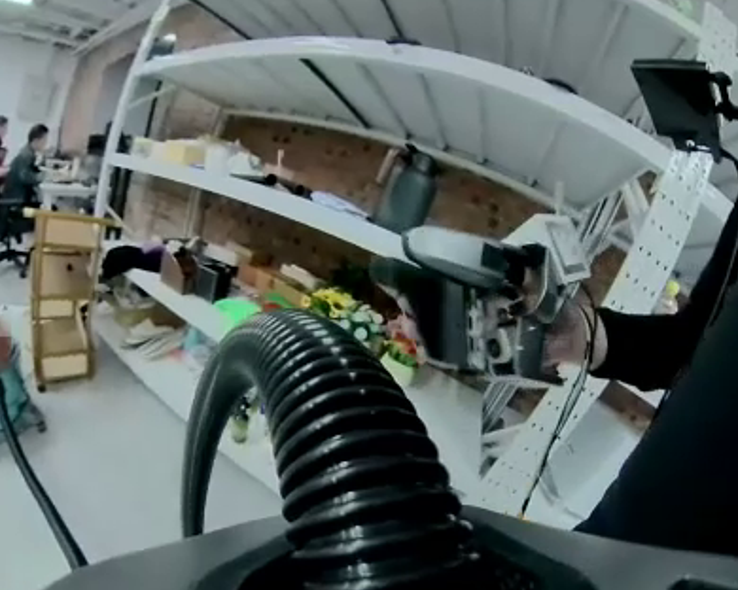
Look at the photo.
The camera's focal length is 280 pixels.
Comparing the spot at pixel (396,195) with the spot at pixel (131,267), the object at greater depth is the spot at pixel (131,267).
The range from the camera to the spot at pixel (152,500) is 28 in.
From where the picture was taken, the spot at pixel (173,403) is about 40 in away.
The picture puts the spot at pixel (156,178) at a depth of 77 in.
